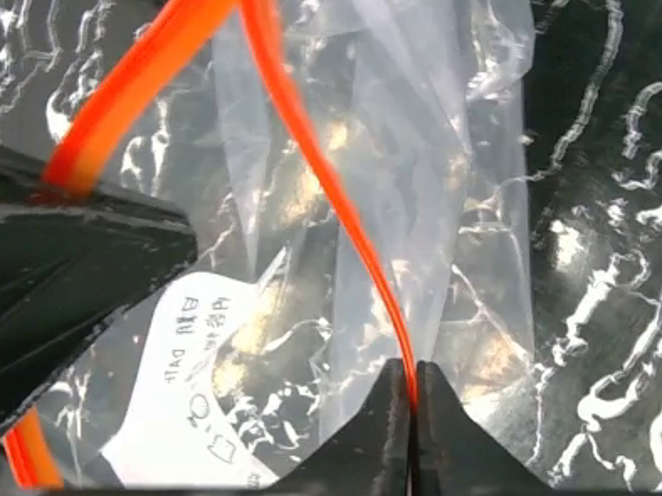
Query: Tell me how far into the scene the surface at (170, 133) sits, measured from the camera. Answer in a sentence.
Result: The distance from the camera to the surface at (170, 133) is 39.3cm.
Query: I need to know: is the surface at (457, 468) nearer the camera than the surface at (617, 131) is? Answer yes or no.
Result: Yes
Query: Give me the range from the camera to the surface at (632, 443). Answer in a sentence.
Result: The z-distance from the camera to the surface at (632, 443) is 33.5cm.
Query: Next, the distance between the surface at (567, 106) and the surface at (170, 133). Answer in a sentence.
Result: The Euclidean distance from the surface at (567, 106) to the surface at (170, 133) measures 22.0cm.
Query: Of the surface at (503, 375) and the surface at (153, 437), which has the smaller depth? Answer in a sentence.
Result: Depth-wise, of the surface at (503, 375) and the surface at (153, 437), the nearer is the surface at (503, 375).
